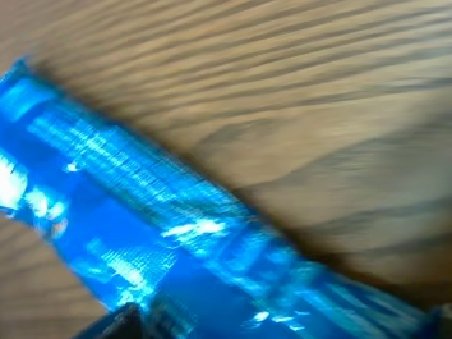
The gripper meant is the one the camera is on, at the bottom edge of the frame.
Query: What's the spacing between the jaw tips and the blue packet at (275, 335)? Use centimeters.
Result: It's 0.5 centimeters.
